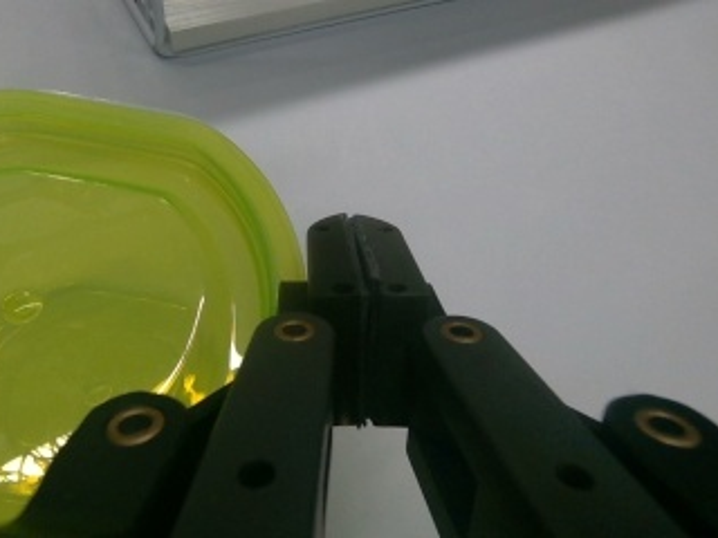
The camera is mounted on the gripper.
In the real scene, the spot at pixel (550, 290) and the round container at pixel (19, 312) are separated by eighteen centimetres, point to point.
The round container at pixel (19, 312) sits thirteen centimetres from the camera.
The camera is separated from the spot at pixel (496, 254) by nineteen centimetres.
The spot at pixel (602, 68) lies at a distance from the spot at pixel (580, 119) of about five centimetres.
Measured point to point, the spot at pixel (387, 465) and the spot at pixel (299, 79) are sixteen centimetres apart.
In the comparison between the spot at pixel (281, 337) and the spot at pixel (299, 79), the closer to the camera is the spot at pixel (281, 337).
